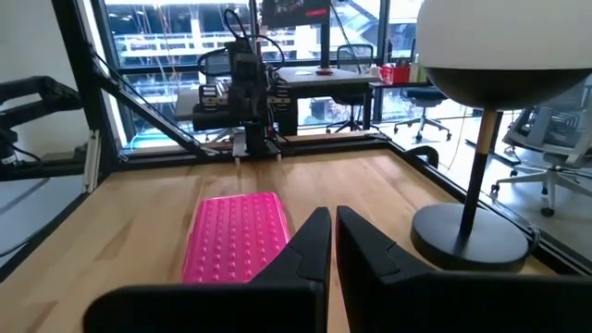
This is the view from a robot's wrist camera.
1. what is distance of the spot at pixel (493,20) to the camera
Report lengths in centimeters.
27.7 centimeters
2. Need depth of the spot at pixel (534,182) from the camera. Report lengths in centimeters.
218.9 centimeters
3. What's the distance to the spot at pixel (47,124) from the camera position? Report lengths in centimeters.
305.0 centimeters
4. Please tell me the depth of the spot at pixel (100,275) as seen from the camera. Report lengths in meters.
0.404 meters
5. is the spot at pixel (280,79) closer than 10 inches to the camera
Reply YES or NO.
NO
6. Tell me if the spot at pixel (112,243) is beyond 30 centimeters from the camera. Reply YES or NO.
YES
